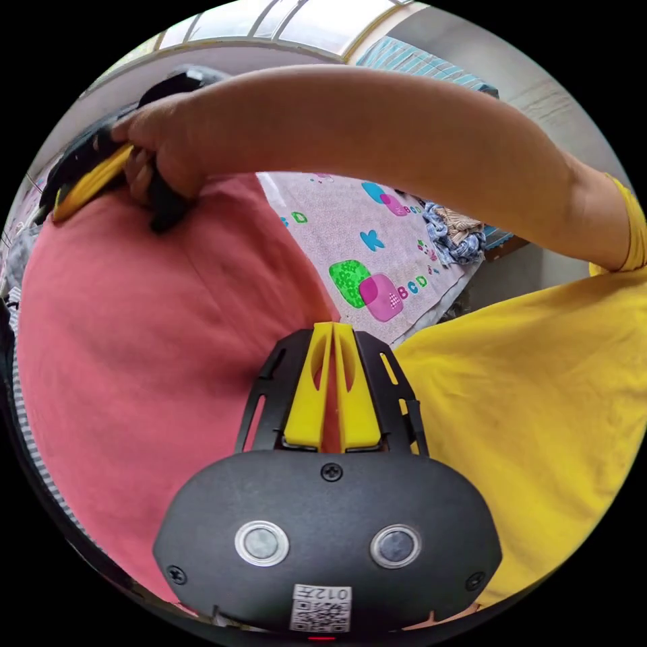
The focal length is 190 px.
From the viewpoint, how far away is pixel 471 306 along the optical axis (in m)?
1.648

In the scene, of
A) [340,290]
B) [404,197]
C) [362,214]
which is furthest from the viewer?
[404,197]

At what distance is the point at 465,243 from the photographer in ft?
2.482

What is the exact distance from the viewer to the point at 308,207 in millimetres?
483

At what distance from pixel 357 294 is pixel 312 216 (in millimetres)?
257

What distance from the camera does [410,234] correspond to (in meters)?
0.683

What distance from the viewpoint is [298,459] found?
0.163 ft

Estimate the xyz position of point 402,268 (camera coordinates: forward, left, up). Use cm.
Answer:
(58.6, -25.3, 20.2)

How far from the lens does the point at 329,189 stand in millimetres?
544

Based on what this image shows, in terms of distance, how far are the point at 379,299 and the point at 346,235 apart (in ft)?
0.695

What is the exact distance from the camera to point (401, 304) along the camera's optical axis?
1.746 ft

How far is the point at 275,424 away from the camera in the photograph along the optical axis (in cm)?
6.5

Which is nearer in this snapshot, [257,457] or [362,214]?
[257,457]

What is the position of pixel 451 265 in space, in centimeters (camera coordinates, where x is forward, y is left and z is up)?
(78.2, -61.8, 31.4)

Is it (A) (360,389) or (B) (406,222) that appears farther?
(B) (406,222)

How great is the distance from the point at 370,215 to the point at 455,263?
1.790 ft

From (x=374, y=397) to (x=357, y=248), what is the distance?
1.718 ft

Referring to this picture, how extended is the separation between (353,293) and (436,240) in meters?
0.641

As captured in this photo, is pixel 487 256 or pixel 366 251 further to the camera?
pixel 487 256

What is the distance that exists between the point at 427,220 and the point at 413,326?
65.1cm

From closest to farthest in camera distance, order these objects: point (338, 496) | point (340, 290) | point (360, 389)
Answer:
1. point (338, 496)
2. point (360, 389)
3. point (340, 290)

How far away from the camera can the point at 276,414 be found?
69mm

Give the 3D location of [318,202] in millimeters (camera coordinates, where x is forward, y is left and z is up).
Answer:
(506, 23, 387)
